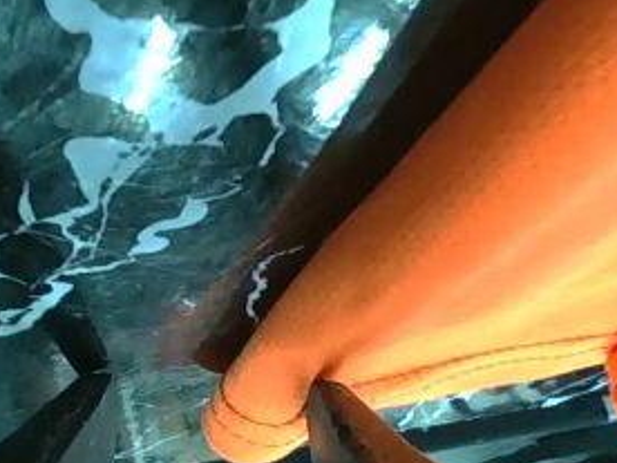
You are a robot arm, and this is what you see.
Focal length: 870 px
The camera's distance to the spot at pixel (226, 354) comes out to 6.0 inches.
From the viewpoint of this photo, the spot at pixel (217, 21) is 2.8 inches away.
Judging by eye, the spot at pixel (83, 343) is 5.1 inches from the camera.
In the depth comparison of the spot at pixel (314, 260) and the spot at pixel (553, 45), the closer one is the spot at pixel (553, 45).
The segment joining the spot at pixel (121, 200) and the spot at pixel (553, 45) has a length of 1.8 inches.
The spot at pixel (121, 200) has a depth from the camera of 3.6 inches.
